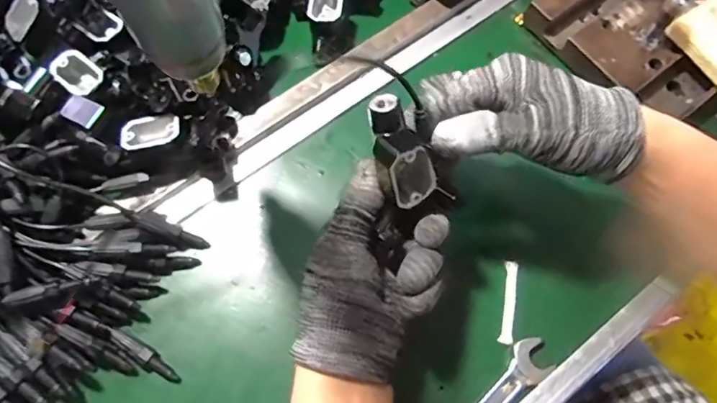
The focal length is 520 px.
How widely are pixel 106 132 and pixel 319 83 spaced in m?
0.163

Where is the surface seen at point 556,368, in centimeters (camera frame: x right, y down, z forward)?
(13.2, 11.2, 35.1)

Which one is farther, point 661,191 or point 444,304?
point 444,304

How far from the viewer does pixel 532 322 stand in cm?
36.8

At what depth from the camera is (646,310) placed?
36.1cm

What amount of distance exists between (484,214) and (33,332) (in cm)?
31.6

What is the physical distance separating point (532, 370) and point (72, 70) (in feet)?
1.318

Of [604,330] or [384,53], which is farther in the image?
[384,53]

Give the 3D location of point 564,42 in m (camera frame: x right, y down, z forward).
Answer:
(0.172, -0.133, 0.438)

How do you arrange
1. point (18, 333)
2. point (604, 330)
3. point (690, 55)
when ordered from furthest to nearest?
point (690, 55) > point (604, 330) > point (18, 333)

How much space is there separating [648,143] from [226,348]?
0.969 ft

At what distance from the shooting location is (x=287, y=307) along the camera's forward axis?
367 mm

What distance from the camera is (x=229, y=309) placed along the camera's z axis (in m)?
0.368

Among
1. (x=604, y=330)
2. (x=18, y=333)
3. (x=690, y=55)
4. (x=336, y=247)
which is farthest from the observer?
(x=690, y=55)

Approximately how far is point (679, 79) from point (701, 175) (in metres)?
0.176

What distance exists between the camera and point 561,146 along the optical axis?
0.282 m

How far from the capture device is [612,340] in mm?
357

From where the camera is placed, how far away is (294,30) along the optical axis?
456 mm

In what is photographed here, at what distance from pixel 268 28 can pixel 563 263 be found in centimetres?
30.4

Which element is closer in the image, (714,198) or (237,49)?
(714,198)

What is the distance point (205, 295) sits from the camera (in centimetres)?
37.3

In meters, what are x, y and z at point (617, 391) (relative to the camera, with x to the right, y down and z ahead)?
(0.208, 0.153, 0.422)

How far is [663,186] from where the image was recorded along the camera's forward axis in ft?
1.005
